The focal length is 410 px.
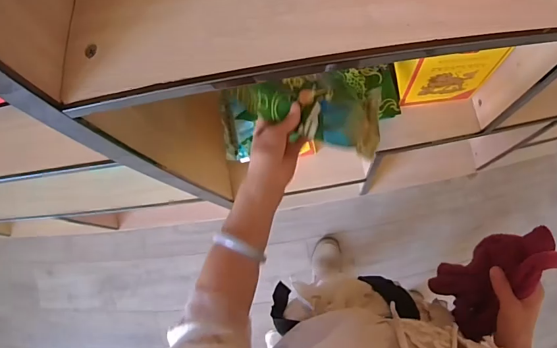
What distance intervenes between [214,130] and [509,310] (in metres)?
0.581

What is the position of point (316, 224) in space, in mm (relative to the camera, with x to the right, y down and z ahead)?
(129, 177, 1406)

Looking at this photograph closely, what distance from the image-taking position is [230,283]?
462 millimetres

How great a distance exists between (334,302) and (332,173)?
669 millimetres

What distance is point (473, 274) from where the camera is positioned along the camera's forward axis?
0.480 meters

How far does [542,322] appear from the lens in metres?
1.193

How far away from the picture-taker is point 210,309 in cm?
43.3

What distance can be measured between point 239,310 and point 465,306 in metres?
0.295

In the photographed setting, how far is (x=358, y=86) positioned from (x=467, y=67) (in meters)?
0.202

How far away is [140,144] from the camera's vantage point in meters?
0.578

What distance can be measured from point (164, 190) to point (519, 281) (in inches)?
34.26

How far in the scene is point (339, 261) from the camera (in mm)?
1344

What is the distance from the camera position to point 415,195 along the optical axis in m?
1.442

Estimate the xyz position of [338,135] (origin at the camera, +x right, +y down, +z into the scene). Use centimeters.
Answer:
(7.9, -5.0, 52.5)

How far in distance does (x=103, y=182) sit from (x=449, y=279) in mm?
887

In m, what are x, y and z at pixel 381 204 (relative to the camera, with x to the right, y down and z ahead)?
(0.364, 0.113, 1.422)

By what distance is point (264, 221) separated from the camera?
49.7cm

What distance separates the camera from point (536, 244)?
40.9 centimetres
